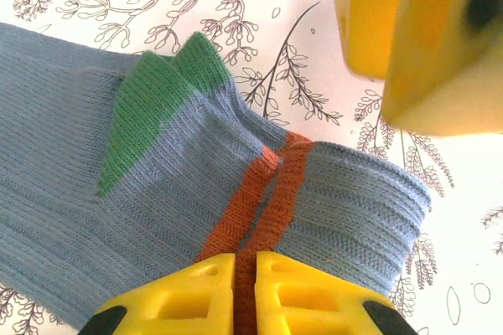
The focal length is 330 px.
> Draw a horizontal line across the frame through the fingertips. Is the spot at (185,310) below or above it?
Below.
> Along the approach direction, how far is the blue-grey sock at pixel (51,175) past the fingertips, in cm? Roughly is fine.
3cm.
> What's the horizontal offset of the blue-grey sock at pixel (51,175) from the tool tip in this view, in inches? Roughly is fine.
3in to the left.
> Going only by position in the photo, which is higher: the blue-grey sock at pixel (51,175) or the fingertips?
The blue-grey sock at pixel (51,175).
